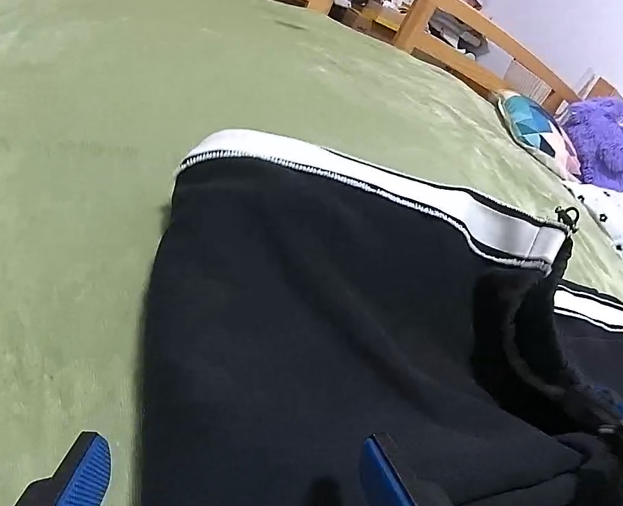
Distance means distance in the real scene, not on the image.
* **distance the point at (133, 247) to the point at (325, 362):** 12.8 cm.
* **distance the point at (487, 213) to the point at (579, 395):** 12.8 cm.
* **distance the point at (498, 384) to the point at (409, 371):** 7.2 cm.
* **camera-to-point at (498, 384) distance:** 22.0 cm.
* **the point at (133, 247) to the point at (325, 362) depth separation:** 5.0 cm.
